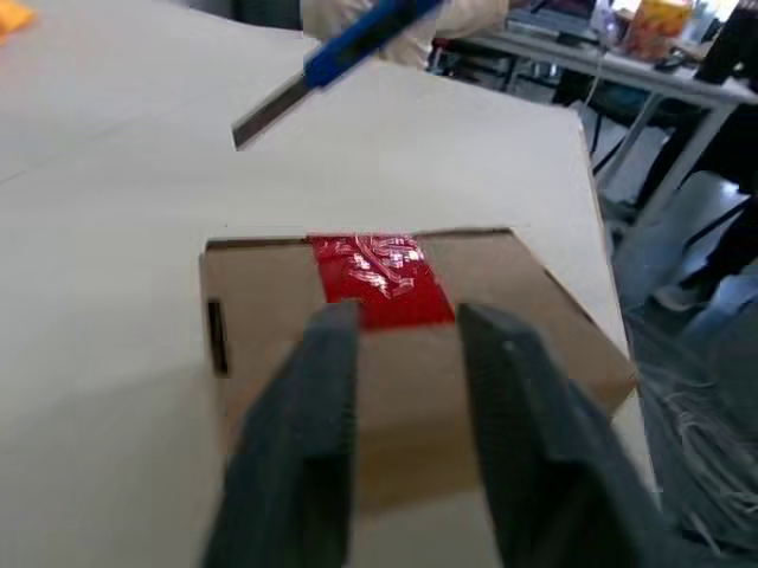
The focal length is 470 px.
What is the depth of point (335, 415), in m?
0.062
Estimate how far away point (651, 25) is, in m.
1.141
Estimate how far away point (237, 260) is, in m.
0.160
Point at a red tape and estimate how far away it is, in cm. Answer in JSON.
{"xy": [383, 271], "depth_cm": 16.5}
